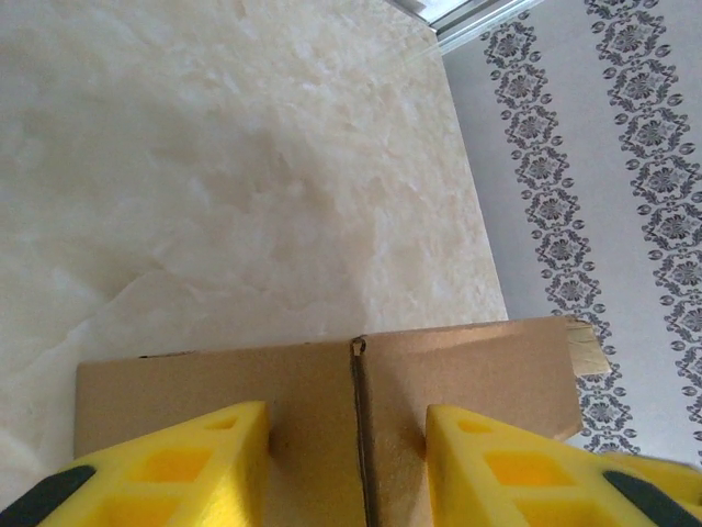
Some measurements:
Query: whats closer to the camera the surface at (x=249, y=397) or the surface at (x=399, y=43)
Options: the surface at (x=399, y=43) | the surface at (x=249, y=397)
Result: the surface at (x=249, y=397)
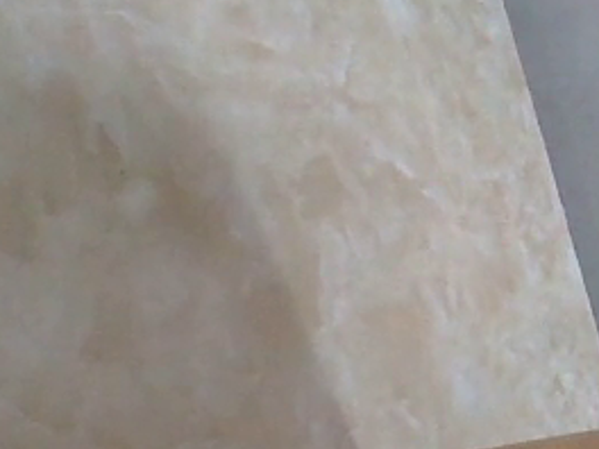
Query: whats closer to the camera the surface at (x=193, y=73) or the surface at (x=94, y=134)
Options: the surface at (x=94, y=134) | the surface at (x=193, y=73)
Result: the surface at (x=94, y=134)
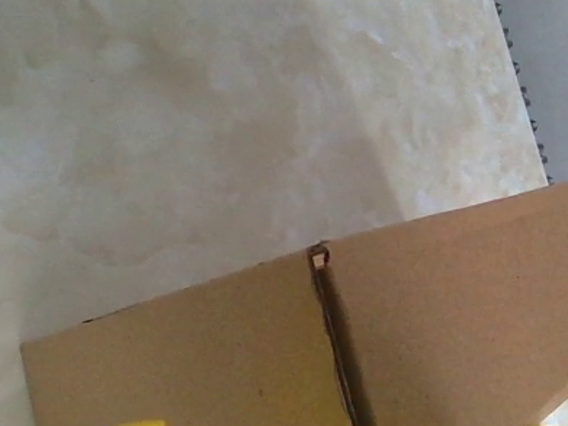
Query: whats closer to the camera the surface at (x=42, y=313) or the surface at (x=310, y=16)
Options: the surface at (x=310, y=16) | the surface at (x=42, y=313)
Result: the surface at (x=42, y=313)
